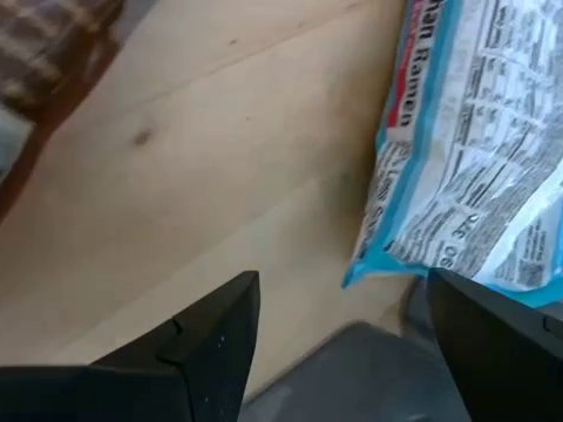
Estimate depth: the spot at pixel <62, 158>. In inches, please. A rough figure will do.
Approx. 3 inches
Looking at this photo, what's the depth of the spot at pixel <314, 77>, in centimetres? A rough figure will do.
Approx. 12 centimetres
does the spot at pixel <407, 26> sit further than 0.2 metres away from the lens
No
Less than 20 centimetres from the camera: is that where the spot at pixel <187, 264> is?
Yes
